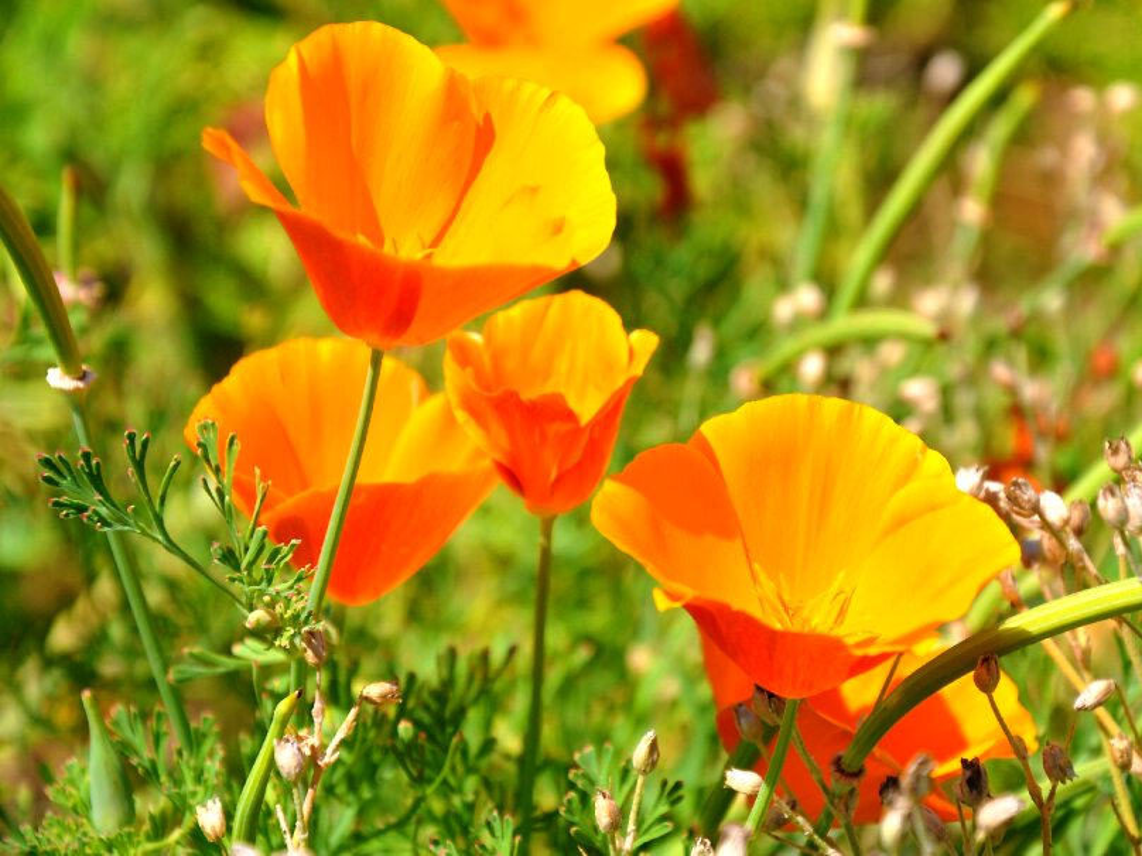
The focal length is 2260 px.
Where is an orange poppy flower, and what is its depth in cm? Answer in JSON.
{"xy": [806, 536], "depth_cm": 28.3}
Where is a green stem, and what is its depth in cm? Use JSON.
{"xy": [937, 156], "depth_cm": 38.6}
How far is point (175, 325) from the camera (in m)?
0.505
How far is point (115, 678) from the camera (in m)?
0.370
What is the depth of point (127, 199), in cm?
51.0
